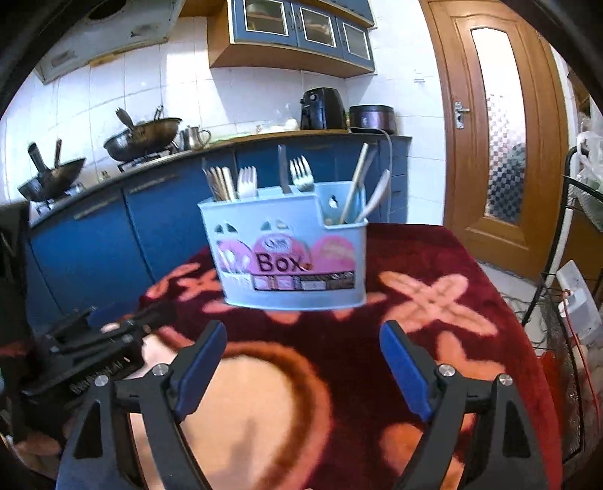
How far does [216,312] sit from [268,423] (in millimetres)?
173

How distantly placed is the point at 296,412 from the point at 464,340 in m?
0.178

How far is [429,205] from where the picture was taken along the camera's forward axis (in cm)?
143.3

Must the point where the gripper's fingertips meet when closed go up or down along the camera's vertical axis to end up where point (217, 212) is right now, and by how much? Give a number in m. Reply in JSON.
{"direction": "up", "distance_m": 0.093}

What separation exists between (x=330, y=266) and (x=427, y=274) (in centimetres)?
16.7

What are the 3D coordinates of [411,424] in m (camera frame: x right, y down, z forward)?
(0.082, 0.122, 0.126)

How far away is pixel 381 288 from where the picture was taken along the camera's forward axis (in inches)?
11.62

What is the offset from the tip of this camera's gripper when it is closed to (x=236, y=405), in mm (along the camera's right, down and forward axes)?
(-57, 85, 33)

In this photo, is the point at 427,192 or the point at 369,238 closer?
the point at 369,238

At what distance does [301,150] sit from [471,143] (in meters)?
1.087

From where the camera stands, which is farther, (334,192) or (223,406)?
(334,192)

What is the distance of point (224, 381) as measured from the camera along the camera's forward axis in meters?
0.185

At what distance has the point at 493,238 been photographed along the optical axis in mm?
1105

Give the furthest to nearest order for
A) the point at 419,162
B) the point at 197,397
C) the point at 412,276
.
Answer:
the point at 419,162, the point at 412,276, the point at 197,397

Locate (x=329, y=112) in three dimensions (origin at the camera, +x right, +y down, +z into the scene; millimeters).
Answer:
(148, -807, 1063)

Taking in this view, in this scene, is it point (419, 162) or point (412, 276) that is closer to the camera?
point (412, 276)

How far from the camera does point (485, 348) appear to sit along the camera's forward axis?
16.6cm

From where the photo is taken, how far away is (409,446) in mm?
111

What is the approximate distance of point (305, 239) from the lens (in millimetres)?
240

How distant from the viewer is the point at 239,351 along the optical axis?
0.219 m

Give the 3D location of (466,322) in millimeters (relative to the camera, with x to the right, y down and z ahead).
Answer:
(185, 70, 207)

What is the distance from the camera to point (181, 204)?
0.629 metres

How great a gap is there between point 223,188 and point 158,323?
8.17 inches

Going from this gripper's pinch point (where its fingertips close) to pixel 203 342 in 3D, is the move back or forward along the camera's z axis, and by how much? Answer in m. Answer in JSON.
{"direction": "back", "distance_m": 0.039}

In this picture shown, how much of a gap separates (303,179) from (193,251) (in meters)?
0.565

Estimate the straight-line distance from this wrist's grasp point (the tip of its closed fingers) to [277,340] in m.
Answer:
0.112

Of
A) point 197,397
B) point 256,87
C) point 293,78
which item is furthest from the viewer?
point 293,78
